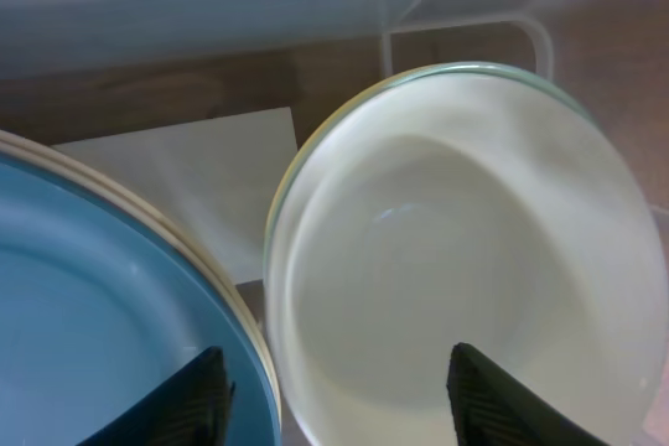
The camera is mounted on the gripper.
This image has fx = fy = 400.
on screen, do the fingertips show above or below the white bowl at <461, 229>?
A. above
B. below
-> B
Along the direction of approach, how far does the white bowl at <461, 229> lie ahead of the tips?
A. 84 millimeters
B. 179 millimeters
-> A
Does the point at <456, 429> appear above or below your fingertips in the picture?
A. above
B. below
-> B
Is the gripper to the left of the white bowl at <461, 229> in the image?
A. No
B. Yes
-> B
